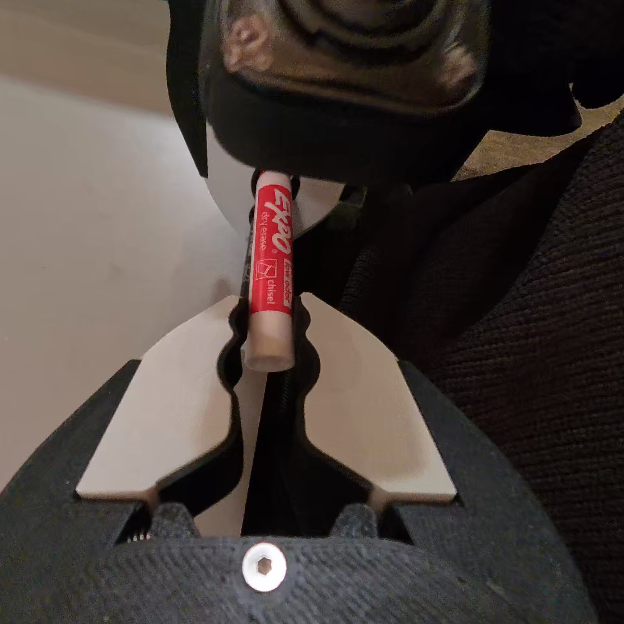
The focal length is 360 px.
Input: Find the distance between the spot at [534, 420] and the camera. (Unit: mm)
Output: 168 millimeters
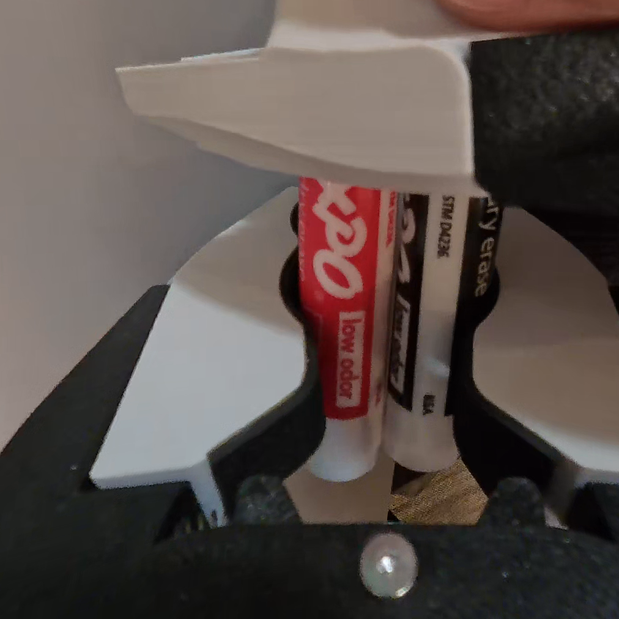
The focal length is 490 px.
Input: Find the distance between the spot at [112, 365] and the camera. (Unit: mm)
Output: 86 millimeters
